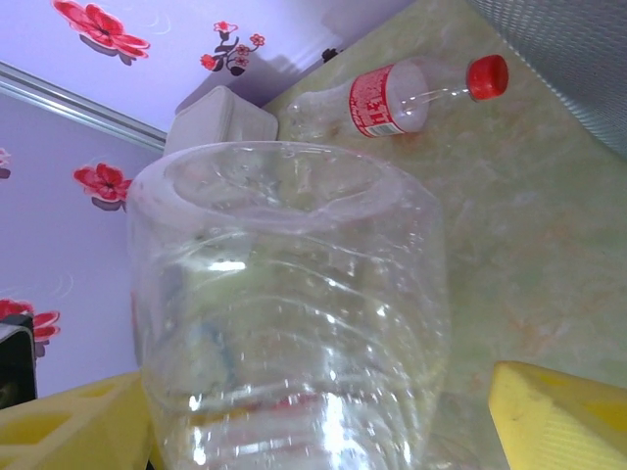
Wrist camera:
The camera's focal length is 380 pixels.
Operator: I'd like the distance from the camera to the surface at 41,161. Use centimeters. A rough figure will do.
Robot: 64 cm
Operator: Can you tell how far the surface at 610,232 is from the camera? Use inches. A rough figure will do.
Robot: 9 in
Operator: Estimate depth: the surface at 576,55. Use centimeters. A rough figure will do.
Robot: 14 cm
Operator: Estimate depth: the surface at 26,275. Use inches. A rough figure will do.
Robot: 24 in
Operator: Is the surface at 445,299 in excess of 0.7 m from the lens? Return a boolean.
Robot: false
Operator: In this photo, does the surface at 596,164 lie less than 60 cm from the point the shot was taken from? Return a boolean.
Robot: true
